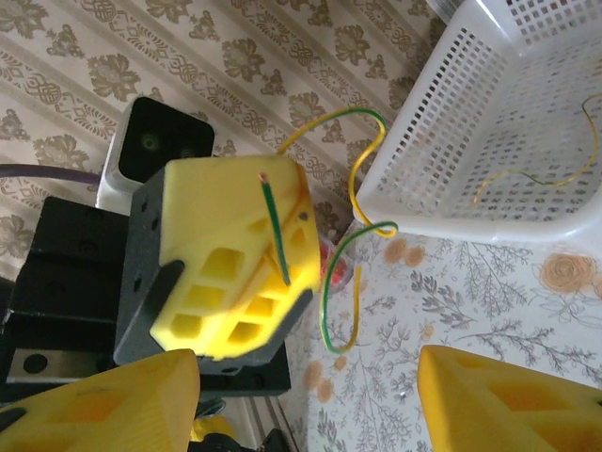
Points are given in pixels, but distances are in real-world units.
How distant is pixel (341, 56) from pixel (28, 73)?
18.8 in.
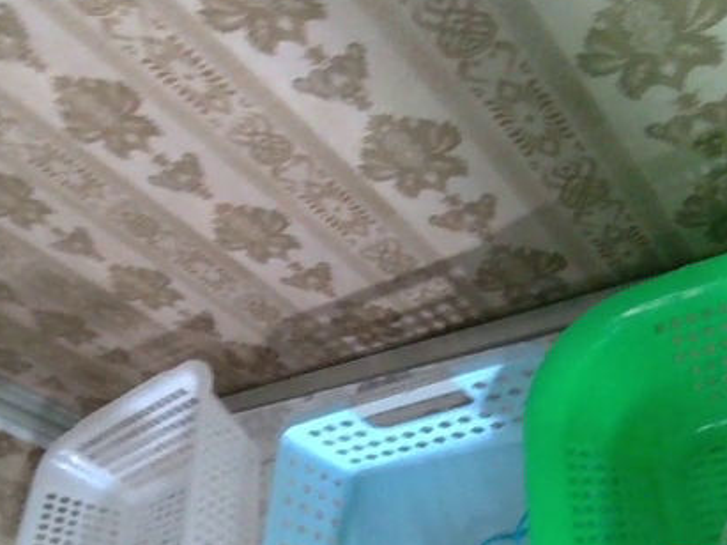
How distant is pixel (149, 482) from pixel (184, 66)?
17.9 in.
